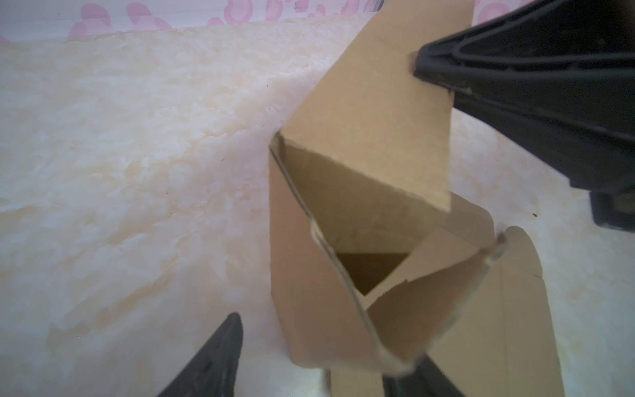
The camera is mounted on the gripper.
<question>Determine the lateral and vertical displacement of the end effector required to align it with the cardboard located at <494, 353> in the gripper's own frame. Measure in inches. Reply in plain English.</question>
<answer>Needs 6.4 inches to the right and 4.4 inches down to point at the cardboard located at <494, 353>.</answer>
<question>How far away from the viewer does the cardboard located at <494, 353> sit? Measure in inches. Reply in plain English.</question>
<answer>7.6 inches from the camera.</answer>
